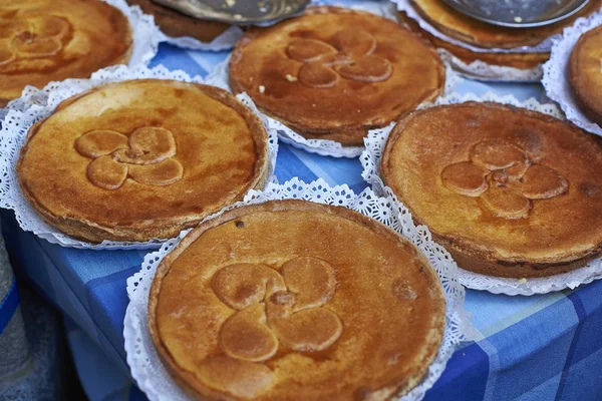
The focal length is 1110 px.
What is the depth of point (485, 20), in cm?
122.1
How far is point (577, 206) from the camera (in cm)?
101.6
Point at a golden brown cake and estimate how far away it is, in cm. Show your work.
Position in the image: (141, 159)
Edges: (19, 179), (266, 139)
Apparent size = sqrt((266 - 19)^2 + (179 - 139)^2) = 250 px
Actual size: about 23.5 cm
Depth = focal length * actual size / apparent size = 1110 * 23.5 / 250 = 104.3 cm
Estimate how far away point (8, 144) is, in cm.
106.9
